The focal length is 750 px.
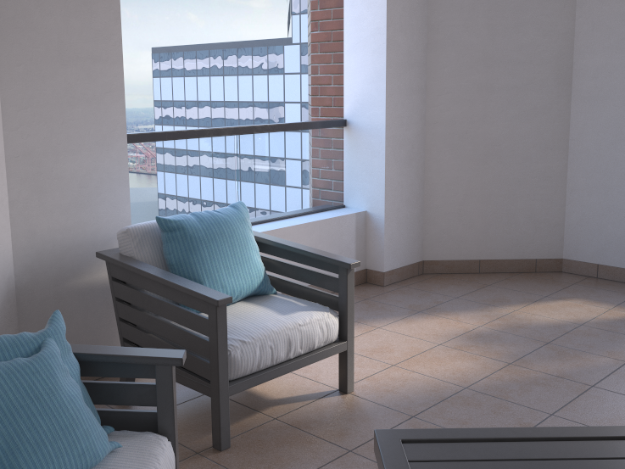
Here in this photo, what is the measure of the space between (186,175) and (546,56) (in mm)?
2618

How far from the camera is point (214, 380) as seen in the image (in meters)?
2.77

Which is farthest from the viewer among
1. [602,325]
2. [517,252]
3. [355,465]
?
[517,252]

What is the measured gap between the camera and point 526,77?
513cm

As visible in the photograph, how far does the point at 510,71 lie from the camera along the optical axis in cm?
512

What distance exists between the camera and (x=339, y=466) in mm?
2711

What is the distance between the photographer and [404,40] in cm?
487

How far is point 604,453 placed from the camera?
1837mm

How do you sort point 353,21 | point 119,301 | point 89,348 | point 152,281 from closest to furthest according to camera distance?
point 89,348, point 152,281, point 119,301, point 353,21

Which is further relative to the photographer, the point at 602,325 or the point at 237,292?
the point at 602,325

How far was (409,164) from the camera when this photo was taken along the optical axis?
5.09 meters

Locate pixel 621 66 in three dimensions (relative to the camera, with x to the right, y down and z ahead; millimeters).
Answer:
(1994, -1087, 4919)

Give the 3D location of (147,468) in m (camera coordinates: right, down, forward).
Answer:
(-0.42, 0.59, 1.90)

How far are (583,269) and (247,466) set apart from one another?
3.40m

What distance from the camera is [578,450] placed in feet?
6.06

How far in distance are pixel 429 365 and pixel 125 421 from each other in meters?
1.86

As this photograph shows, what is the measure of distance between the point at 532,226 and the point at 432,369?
2096mm

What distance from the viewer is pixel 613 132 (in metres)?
5.02

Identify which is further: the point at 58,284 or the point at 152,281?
the point at 58,284

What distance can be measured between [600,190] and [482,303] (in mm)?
1235

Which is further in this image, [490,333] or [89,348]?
[490,333]

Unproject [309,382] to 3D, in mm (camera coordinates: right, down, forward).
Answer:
(-13, 677, 3450)

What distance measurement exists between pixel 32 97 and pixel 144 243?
29.9 inches
